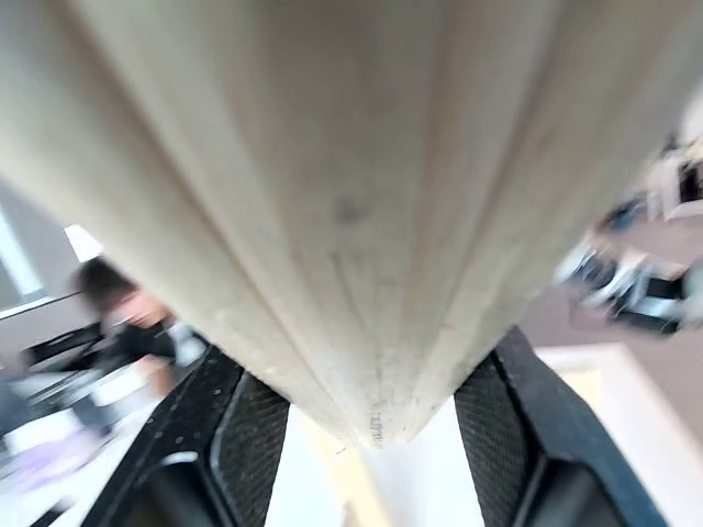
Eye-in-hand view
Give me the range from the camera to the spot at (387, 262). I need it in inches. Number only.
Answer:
1.8
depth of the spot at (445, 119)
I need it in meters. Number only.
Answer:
0.033
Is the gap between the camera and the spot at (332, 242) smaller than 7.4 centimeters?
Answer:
yes
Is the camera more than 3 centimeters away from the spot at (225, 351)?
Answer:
yes
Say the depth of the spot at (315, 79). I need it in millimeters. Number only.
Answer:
30
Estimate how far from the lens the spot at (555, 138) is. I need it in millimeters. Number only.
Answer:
35
